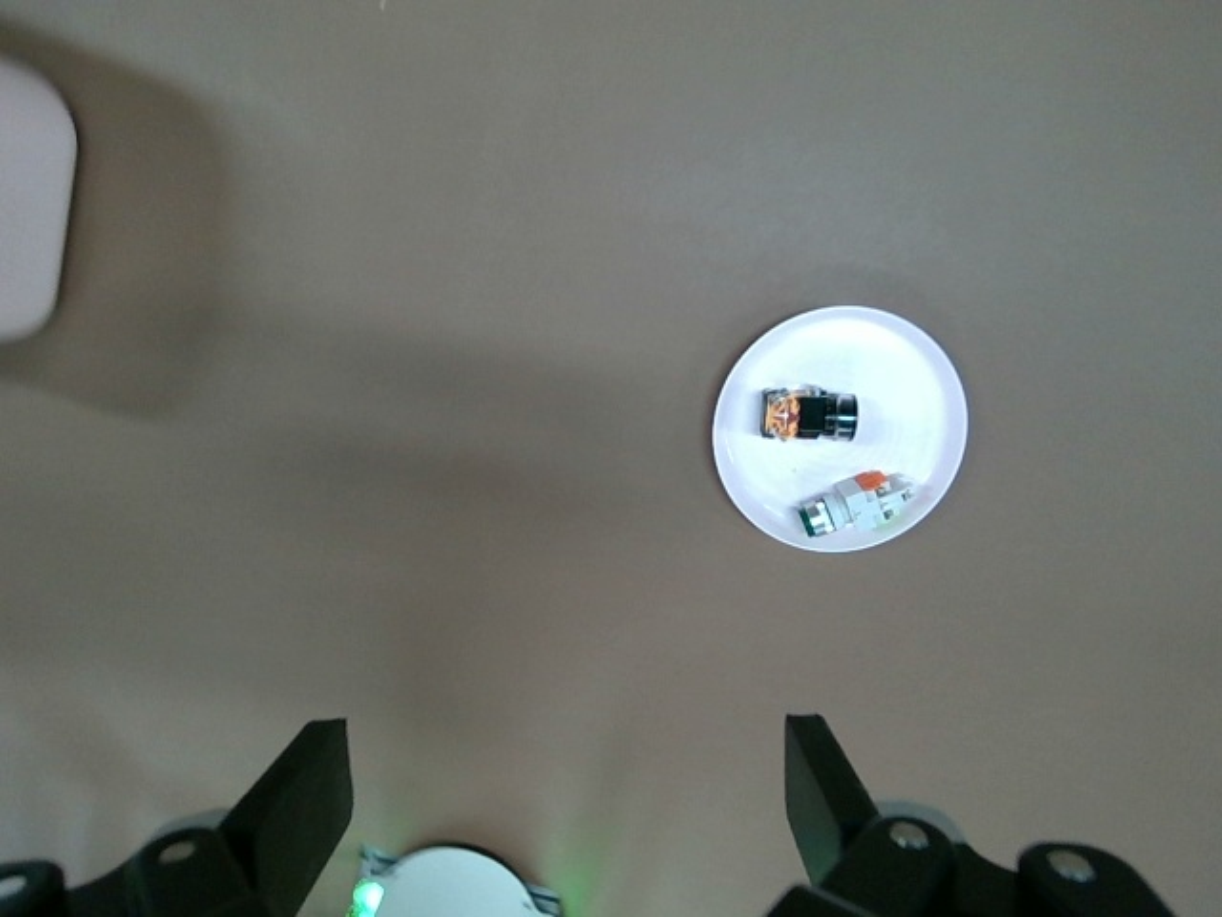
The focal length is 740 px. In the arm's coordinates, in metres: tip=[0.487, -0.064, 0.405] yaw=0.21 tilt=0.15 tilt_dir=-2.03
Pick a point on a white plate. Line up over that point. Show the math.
White plate: pixel (860, 352)
Spot straight below the gripper: (644, 415)
Gap right in the picture: about 0.158 m
Gap up in the picture: about 0.048 m
Picture right, in the arm's axes = (cos(yaw), sin(yaw)) = (cos(0.21), sin(0.21)) = (0.978, 0.208)
Picture up, in the arm's axes = (-sin(yaw), cos(yaw)) = (-0.208, 0.978)
Move = gap right * picture right + gap up * picture up = 0.158 * (0.978, 0.208) + 0.048 * (-0.208, 0.978) = (0.145, 0.080) m
New position = tip + move = (0.487, -0.064) + (0.145, 0.080) = (0.632, 0.016) m
Length of the move = sqrt(0.145^2 + 0.080^2) = 0.166 m
Already lined up (within 0.02 m)? 0.166 >= 0.02, so no
